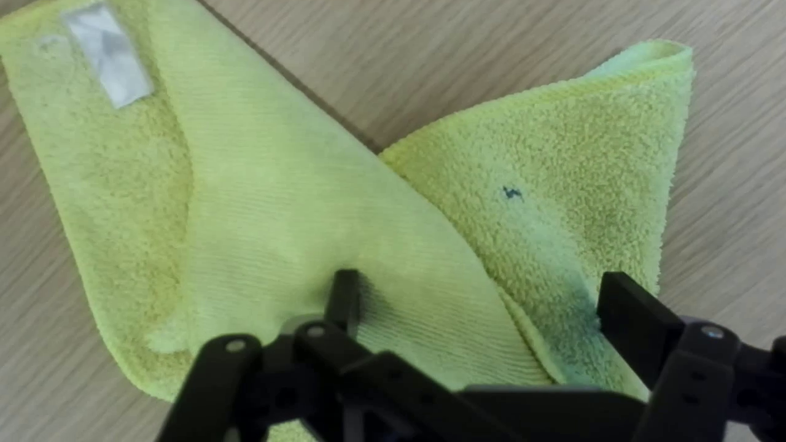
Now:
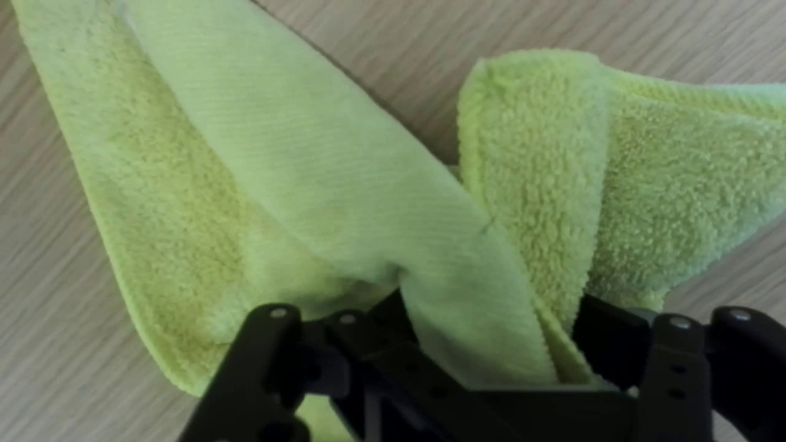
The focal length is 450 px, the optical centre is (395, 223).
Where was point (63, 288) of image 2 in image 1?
[39, 303]
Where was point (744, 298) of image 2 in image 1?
hidden
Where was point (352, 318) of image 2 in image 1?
on the gripper
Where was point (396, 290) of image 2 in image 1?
moved
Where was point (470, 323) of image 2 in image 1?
[372, 332]
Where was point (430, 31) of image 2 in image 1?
[352, 95]
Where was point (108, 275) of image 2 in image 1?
[80, 292]
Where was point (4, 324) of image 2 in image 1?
out of view
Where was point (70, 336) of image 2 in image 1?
[44, 344]
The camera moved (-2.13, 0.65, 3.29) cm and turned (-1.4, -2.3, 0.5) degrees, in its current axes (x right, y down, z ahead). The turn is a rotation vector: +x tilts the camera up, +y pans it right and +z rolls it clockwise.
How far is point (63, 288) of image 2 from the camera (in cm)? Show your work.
Same point in image 1: (39, 303)
Lens distortion: small
Without the rotation = (39, 303) rotated by (1.4, 2.3, -0.5) degrees = (69, 292)
Parallax in x = 69 - 63 = 6 px, too small to triangulate
Depth by eye: about 16.6 cm
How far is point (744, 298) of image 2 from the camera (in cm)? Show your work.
Same point in image 1: hidden, so can't triangulate
Depth by eye: about 15.4 cm
